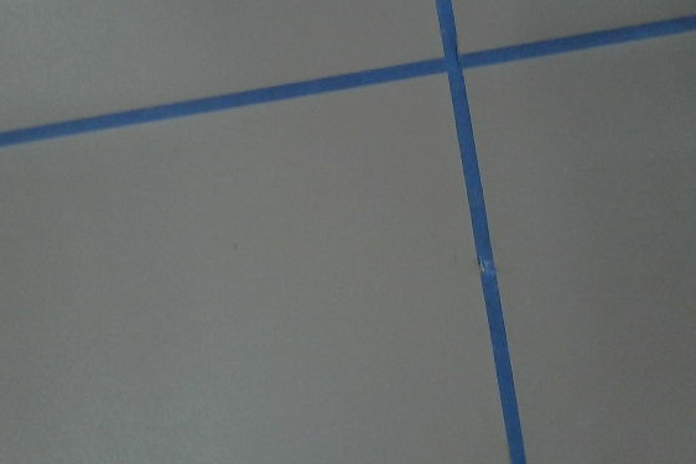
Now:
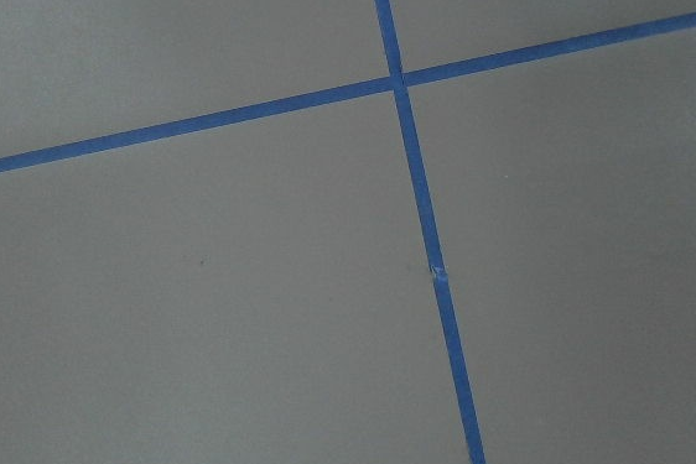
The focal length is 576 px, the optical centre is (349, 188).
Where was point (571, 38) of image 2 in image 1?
[640, 24]
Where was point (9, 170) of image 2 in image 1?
[31, 142]
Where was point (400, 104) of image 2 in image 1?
[455, 87]
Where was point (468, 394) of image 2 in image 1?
[512, 392]
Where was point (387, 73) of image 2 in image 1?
[441, 54]
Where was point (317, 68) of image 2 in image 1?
[367, 45]
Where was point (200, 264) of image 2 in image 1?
[235, 249]
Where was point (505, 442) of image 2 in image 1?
[547, 441]
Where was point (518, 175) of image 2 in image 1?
[576, 167]
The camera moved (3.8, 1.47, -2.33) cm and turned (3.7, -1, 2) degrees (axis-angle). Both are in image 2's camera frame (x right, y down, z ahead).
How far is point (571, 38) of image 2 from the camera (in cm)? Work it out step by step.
Same point in image 1: (640, 24)
Lens distortion: small
Without the rotation = (640, 24) rotated by (-3.7, 1, -2) degrees = (643, 52)
Shift in x = 643 - 571 = 72 px
Pixels from centre = 643 - 349 = 294 px
Depth = (focal length * move right - pixels from centre * move ahead) / shift = (576 * 3.8 - 294 * (-2.33)) / 72 = (2188.8 - (-685.02)) / 72 = 2873.82 / 72 = 39.9 cm
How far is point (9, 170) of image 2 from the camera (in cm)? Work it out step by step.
Same point in image 1: (31, 142)
Lens distortion: small
Without the rotation = (31, 142) rotated by (-3.7, 1, -2) degrees = (44, 190)
Shift in x = 44 - 9 = 35 px
Pixels from centre = 44 - 349 = -305 px
Depth = (focal length * move right - pixels from centre * move ahead) / shift = (576 * 3.8 - (-305) * (-2.33)) / 35 = (2188.8 - 710.65) / 35 = 1478.15 / 35 = 42.2 cm
